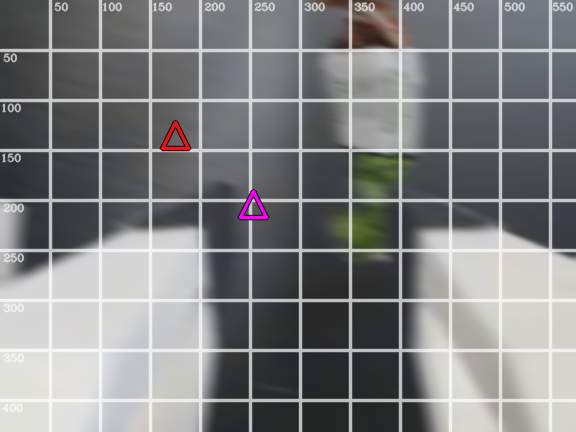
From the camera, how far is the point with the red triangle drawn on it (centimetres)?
36.9
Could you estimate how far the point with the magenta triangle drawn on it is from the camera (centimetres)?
37.5
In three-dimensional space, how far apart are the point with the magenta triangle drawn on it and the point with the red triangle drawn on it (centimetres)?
4.1
